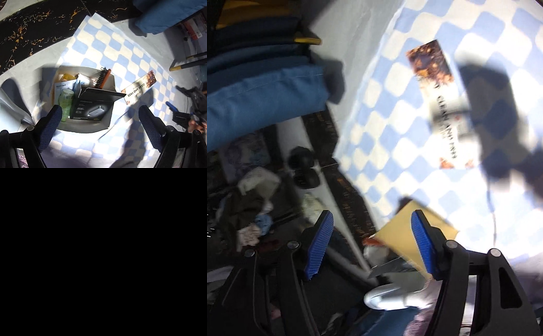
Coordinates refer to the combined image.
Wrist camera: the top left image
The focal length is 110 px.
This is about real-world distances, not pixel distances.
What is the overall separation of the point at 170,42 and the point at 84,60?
721 mm

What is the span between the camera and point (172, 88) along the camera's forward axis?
65.6 centimetres

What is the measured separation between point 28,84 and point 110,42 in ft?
1.296

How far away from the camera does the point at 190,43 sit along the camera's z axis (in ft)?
3.065

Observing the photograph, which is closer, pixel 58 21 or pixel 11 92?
pixel 11 92

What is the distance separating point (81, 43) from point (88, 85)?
0.611ft

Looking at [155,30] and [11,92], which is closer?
[11,92]

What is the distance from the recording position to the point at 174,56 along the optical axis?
2.332 ft

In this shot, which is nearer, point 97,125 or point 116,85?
point 97,125

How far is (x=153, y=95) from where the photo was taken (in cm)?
56.9

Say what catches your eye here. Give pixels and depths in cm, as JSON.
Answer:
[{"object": "black carton", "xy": [93, 107], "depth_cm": 28.3}, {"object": "long flat packet", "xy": [141, 88], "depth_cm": 52.4}, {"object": "white box", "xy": [86, 126], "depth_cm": 30.6}, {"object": "green bottle", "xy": [65, 100], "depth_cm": 27.9}, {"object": "orange hairbrush", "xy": [100, 79], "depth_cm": 30.0}]

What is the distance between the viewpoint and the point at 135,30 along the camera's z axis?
547 millimetres

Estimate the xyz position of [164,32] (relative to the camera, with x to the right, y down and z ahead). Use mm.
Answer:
(492, -399, 686)

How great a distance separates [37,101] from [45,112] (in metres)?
0.050

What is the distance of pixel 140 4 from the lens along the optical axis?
44.6 cm

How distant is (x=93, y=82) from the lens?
0.379 metres

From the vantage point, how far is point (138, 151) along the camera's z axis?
513 millimetres

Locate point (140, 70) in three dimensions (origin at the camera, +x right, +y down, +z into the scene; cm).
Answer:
(19.1, -6.9, 53.6)
